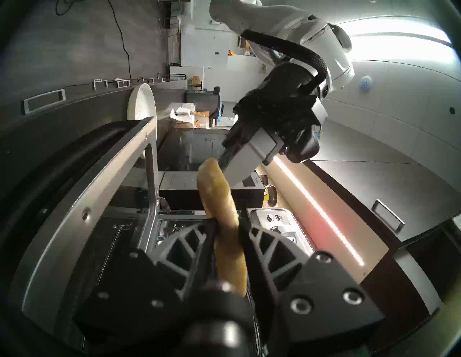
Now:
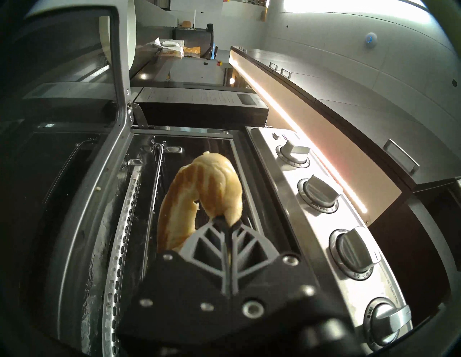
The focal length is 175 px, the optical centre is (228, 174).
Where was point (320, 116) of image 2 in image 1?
[316, 176]
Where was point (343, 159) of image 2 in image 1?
[338, 216]
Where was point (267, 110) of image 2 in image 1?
[264, 189]
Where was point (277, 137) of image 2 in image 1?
[271, 219]
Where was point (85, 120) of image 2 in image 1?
[123, 209]
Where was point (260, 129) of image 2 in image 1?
[257, 211]
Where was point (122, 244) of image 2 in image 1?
hidden
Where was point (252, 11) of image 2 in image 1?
[254, 64]
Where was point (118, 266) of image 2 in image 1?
hidden
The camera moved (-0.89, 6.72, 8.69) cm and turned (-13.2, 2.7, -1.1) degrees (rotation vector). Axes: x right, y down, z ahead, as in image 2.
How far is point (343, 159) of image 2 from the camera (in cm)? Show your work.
In image 1: (338, 216)
Lens distortion: too large to triangulate
Depth by eye ~ 53.4 cm
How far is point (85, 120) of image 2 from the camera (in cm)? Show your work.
In image 1: (123, 209)
Lens distortion: too large to triangulate
Depth by eye ~ 22.2 cm
